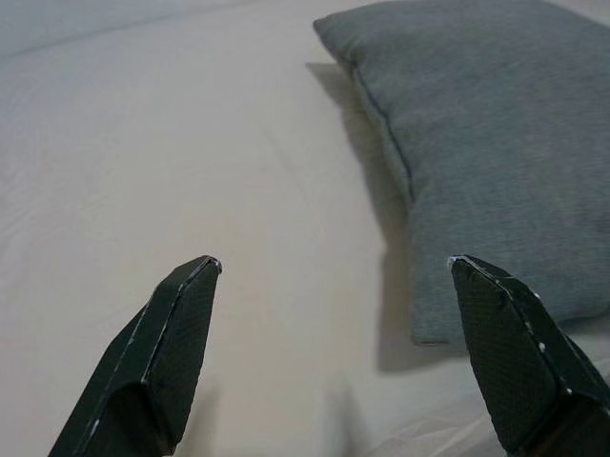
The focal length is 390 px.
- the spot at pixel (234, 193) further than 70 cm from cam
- no
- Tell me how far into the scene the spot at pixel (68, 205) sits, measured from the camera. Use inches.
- approximately 14.1 in
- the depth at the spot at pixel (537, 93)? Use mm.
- approximately 239 mm
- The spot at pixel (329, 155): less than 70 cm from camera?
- yes
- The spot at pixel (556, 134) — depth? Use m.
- approximately 0.214 m
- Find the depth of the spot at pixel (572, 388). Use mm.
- approximately 63 mm
